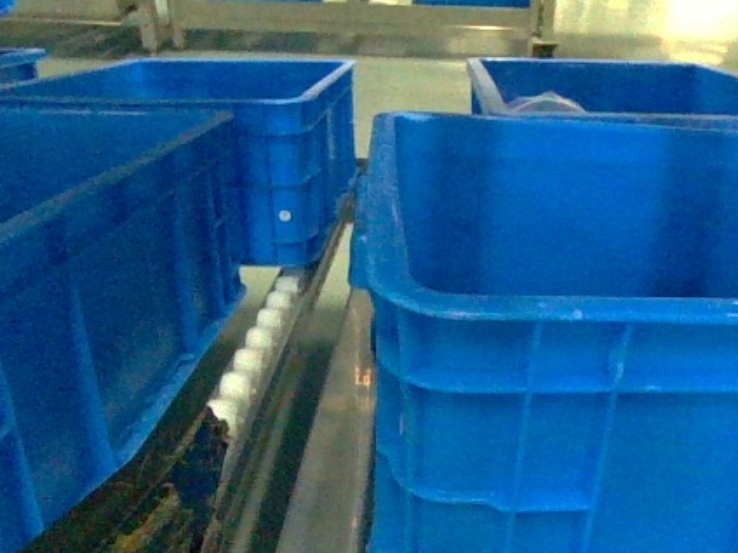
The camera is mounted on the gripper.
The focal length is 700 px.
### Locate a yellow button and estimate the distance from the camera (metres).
not in view

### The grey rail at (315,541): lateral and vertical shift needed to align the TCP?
left: 0.077 meters / down: 0.210 meters

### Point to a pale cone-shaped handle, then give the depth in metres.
not found

